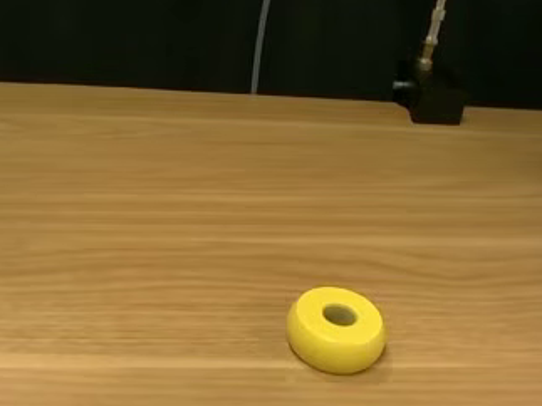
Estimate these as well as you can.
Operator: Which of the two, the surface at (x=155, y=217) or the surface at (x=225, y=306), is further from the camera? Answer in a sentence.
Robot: Between the surface at (x=225, y=306) and the surface at (x=155, y=217), the one that lies farther from the camera is the surface at (x=155, y=217).
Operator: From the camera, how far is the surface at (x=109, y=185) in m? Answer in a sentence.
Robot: The z-distance from the camera to the surface at (x=109, y=185) is 0.445m.
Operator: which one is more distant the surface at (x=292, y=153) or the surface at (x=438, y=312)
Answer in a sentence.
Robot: Measured from the camera, the farther of the surface at (x=292, y=153) and the surface at (x=438, y=312) is the surface at (x=292, y=153).
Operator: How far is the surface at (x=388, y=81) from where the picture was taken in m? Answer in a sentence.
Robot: The surface at (x=388, y=81) has a depth from the camera of 0.730m.
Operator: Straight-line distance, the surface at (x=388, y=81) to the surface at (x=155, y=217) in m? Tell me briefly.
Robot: Straight-line distance, the surface at (x=388, y=81) to the surface at (x=155, y=217): 0.396m.
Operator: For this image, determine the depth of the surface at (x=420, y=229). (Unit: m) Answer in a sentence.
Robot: From where the picture was taken, the surface at (x=420, y=229) is about 0.452m away.
